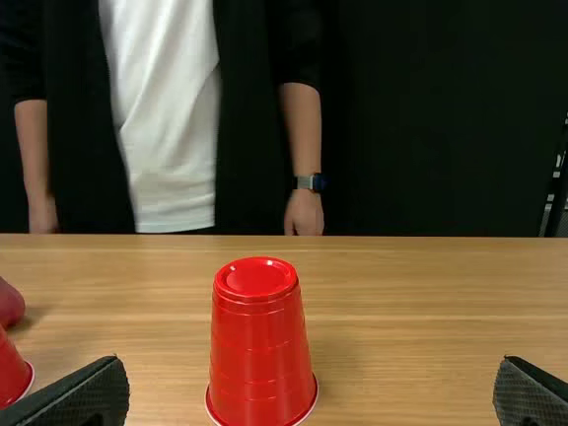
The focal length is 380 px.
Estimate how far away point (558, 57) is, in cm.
69.2
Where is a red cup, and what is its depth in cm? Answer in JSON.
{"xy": [261, 391], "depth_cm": 28.3}
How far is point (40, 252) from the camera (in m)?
0.585
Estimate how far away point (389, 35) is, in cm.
67.7
